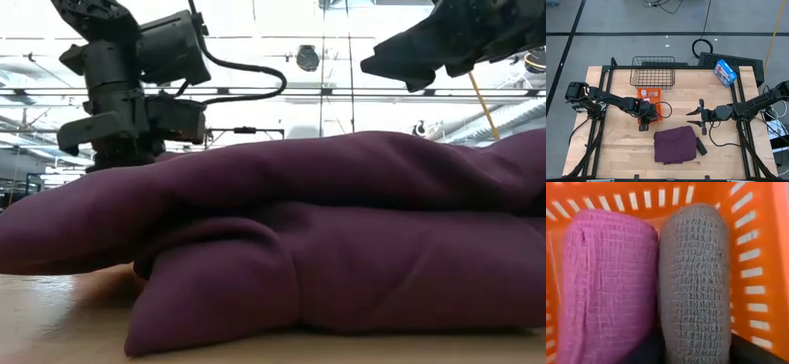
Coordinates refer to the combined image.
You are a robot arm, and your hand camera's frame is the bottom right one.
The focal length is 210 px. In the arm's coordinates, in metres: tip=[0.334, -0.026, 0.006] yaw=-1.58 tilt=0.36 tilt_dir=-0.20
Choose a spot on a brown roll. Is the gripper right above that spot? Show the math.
Brown roll: pixel (693, 283)
Going straight down, the gripper lands at: (690, 335)
Offset right in the picture ≈ -0.004 m
Offset up in the picture ≈ 0.025 m
Picture right, in the arm's axes = (cos(yaw), sin(yaw)) = (cos(-1.58), sin(-1.58)) = (-0.009, -1.000)
Picture up, in the arm's axes = (-sin(yaw), cos(yaw)) = (1.000, -0.009)
Move = offset right × picture right + offset up × picture up = -0.004 × (-0.009, -1.000) + 0.025 × (1.000, -0.009) = (0.025, 0.004) m
Goal = tip + move = (0.334, -0.026) + (0.025, 0.004) = (0.359, -0.022) m
Distance to move = √(0.025² + 0.004²) = 0.025 m
Lined up (within 0.02 m)? 0.025 ≥ 0.02, so no
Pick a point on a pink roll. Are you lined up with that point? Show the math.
Pink roll: pixel (606, 291)
Going straight down, the gripper lands at: (690, 335)
Offset right in the picture ≈ -0.038 m
Offset up in the picture ≈ 0.023 m
Picture right, in the arm's axes = (cos(yaw), sin(yaw)) = (cos(-1.58), sin(-1.58)) = (-0.009, -1.000)
Picture up, in the arm's axes = (-sin(yaw), cos(yaw)) = (1.000, -0.009)
Move = offset right × picture right + offset up × picture up = -0.038 × (-0.009, -1.000) + 0.023 × (1.000, -0.009) = (0.023, 0.038) m
Goal = tip + move = (0.334, -0.026) + (0.023, 0.038) = (0.357, 0.012) m
Distance to move = √(0.023² + 0.038²) = 0.044 m
Lined up (within 0.02 m)? 0.044 ≥ 0.02, so no
